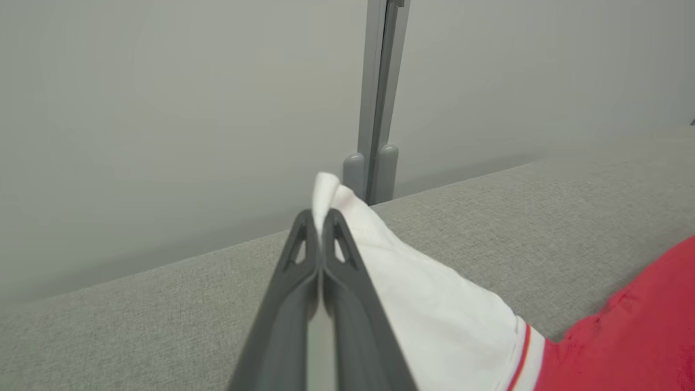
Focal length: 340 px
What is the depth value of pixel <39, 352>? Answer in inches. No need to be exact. 7
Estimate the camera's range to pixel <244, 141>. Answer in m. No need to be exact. 0.49
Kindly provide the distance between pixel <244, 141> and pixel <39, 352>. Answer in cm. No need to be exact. 35
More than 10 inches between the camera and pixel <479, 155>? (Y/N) Y
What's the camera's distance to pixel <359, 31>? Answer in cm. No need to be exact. 45
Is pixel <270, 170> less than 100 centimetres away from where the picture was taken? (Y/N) Y
